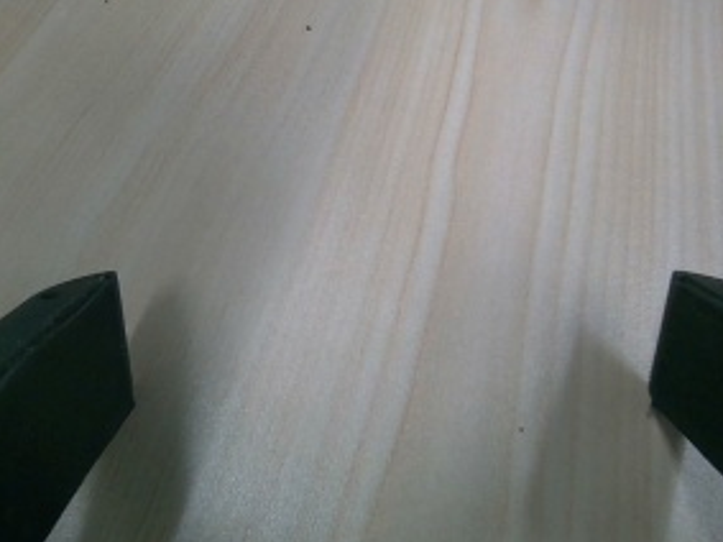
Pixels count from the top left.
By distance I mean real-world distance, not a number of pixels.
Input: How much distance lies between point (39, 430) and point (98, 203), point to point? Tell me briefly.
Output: Somewhere around 6.3 centimeters.
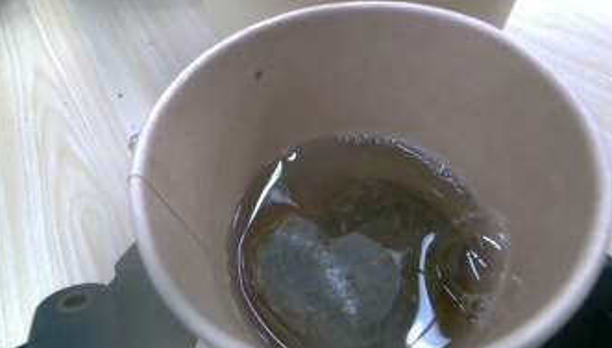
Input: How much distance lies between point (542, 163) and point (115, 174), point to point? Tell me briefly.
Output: Somewhere around 21.0 centimeters.
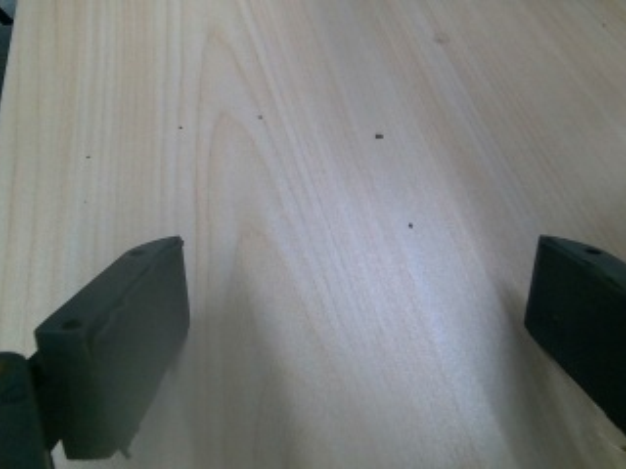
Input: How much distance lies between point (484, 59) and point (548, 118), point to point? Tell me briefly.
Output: Somewhere around 3.1 centimeters.
